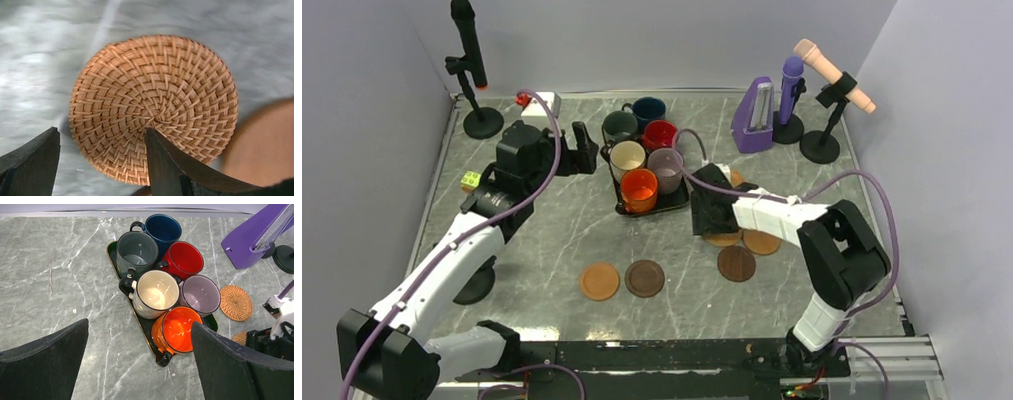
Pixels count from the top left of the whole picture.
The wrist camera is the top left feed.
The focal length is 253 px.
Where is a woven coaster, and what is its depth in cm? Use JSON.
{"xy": [154, 107], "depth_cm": 14.2}
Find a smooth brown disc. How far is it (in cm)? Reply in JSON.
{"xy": [270, 142], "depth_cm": 15.4}
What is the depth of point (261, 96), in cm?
14.9
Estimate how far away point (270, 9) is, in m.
0.131
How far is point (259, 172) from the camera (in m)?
0.163
